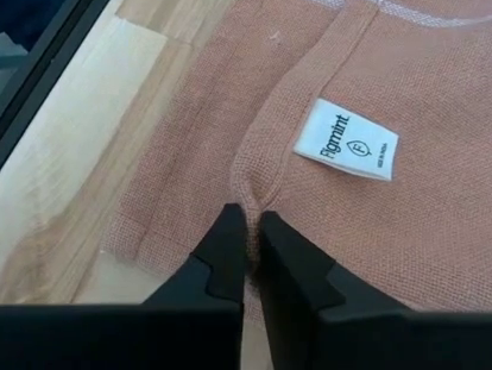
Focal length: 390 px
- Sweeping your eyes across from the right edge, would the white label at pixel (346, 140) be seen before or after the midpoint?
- before
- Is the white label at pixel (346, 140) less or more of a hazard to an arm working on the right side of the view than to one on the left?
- more
